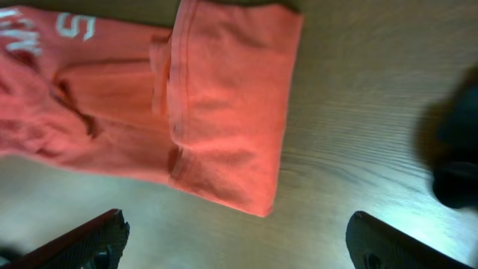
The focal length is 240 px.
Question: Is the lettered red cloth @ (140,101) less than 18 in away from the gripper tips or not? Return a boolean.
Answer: True

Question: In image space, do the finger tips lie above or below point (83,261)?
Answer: Above

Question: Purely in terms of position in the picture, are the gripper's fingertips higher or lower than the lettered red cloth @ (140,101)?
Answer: Lower

